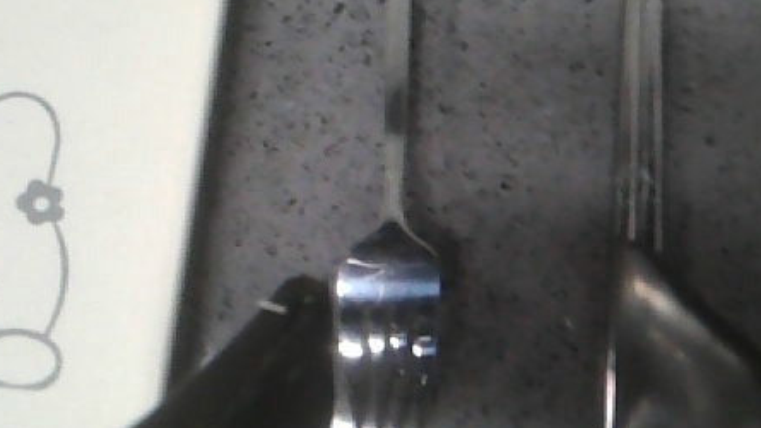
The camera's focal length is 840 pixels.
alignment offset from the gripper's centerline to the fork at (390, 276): Left by 2 centimeters, down by 4 centimeters
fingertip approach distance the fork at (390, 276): 7 centimeters
